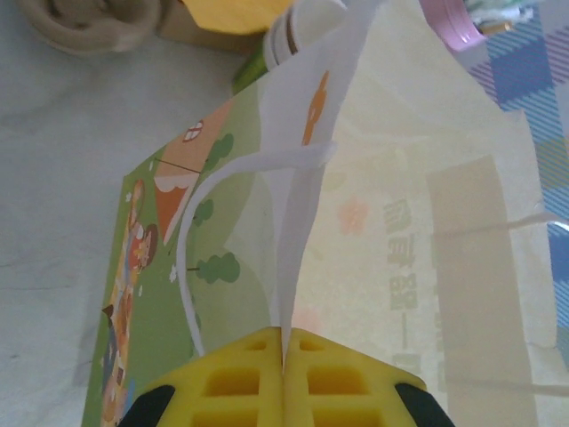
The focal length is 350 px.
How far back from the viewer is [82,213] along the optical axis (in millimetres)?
307

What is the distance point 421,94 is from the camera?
0.150 metres

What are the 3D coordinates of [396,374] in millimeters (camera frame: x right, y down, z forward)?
(22, 30, 66)

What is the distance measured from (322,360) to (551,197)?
74.7 cm

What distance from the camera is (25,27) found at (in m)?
0.297

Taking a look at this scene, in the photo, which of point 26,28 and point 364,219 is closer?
point 364,219

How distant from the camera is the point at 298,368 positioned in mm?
68

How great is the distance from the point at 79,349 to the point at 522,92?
0.783 m

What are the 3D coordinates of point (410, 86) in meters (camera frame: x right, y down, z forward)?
(0.054, -0.053, 0.144)

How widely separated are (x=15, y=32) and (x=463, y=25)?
502 millimetres

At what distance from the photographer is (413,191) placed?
21.0 centimetres

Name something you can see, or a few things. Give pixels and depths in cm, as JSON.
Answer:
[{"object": "yellow packet", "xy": [236, 14], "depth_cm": 35.1}]

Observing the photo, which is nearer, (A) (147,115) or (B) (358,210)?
(B) (358,210)

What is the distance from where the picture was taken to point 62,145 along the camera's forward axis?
0.303 metres

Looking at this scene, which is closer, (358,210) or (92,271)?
(358,210)

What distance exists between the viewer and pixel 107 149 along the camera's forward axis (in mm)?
324

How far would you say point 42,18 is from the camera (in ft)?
0.835

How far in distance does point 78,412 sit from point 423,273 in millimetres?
297
